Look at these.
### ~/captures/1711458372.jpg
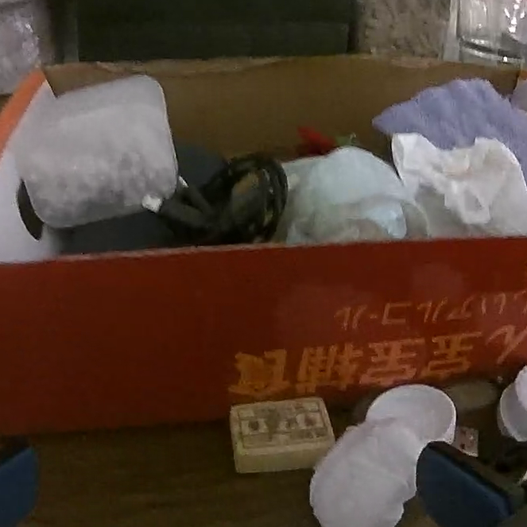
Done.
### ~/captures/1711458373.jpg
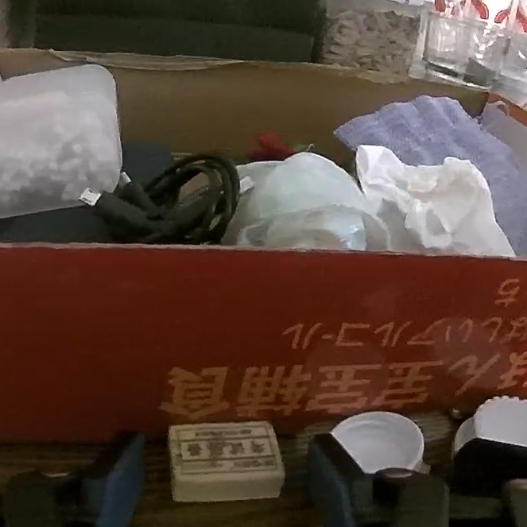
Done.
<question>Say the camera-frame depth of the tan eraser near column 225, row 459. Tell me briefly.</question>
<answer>I'd say 16.2 centimeters.</answer>
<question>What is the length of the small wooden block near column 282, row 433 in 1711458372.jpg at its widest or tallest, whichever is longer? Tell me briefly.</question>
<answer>I'd guess 3.3 centimeters.</answer>
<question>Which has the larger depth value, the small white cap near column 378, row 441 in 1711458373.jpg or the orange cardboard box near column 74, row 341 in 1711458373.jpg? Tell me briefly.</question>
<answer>I'd go with the small white cap.</answer>
